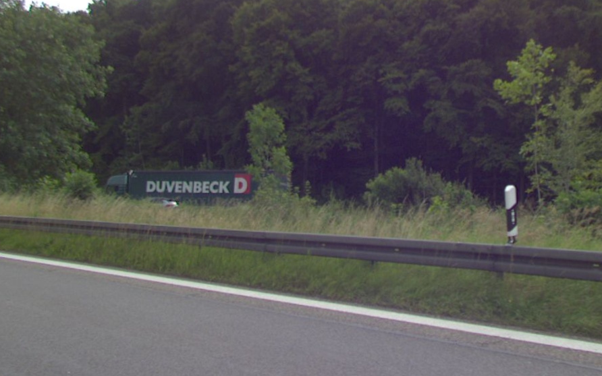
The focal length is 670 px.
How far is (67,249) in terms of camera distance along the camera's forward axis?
14.1 metres

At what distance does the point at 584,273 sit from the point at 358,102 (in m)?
71.0

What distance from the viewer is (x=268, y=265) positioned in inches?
410

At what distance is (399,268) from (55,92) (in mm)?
30956

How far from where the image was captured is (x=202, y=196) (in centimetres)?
5213

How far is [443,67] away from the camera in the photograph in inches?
2868

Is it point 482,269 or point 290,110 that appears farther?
point 290,110

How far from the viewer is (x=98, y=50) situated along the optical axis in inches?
1543

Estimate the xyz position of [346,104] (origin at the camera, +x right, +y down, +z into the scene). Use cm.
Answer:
(537, -934, 7667)

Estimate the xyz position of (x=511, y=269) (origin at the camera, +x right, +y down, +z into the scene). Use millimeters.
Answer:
(2357, 883, 7358)

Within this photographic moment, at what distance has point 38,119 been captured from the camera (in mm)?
38237

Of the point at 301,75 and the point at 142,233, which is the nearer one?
the point at 142,233

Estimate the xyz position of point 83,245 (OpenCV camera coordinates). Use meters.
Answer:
(-4.32, 1.11, 14.08)

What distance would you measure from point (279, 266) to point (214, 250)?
6.55 ft

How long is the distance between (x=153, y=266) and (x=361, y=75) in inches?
2537

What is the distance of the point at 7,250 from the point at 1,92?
22.8 metres

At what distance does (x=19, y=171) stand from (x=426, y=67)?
46630mm

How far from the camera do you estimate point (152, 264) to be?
38.5 feet

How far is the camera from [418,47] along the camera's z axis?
73.6 meters

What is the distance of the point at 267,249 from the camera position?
10345 millimetres

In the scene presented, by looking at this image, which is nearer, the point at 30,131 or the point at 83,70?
the point at 30,131

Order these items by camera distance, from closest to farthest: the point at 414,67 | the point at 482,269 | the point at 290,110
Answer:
the point at 482,269 → the point at 414,67 → the point at 290,110

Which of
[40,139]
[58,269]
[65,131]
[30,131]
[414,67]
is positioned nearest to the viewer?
[58,269]
